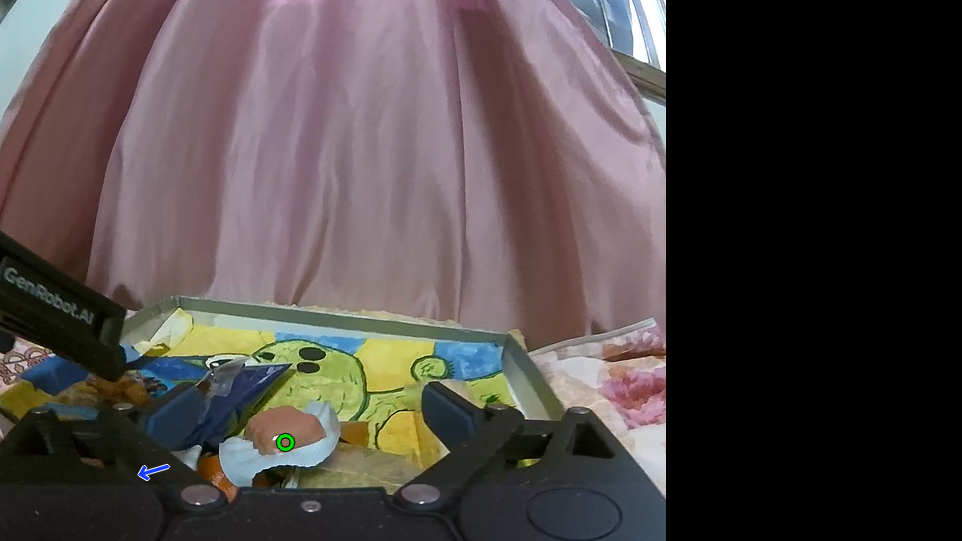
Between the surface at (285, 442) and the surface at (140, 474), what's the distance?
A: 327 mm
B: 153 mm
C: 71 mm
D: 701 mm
C
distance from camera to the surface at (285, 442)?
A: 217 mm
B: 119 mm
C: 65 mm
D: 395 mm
B
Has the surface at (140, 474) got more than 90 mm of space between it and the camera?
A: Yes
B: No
B
